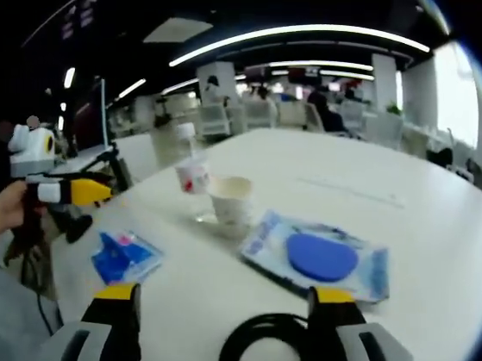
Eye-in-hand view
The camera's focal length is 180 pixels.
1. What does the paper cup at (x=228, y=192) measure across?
Width-wise, the paper cup at (x=228, y=192) comes in at 2.2 inches.
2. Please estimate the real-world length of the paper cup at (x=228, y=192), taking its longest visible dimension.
The object referred to as the paper cup at (x=228, y=192) is roughly 3.8 inches long.
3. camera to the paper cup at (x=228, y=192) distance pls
The distance between the camera and the paper cup at (x=228, y=192) comes out to 11.3 inches.
